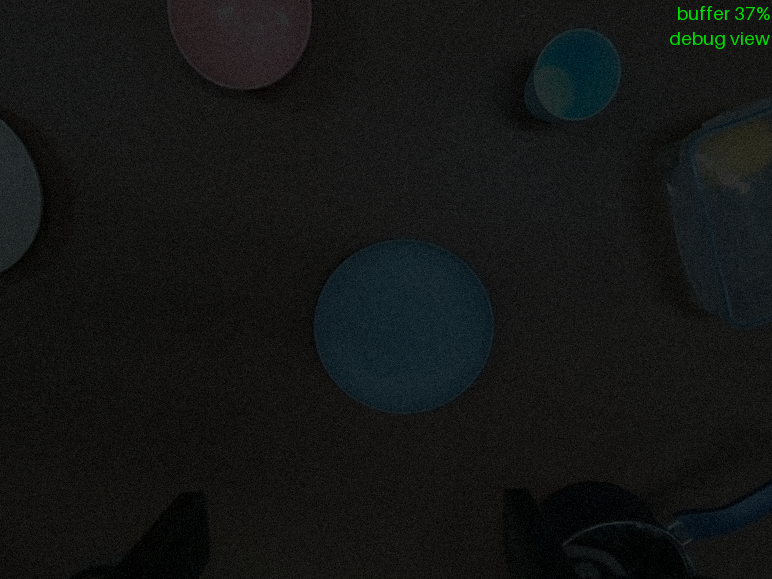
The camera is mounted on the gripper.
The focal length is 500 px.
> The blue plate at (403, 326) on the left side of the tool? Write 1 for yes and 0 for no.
0
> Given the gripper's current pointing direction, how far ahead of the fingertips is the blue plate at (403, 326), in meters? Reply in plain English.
Approx. 0.419 meters.
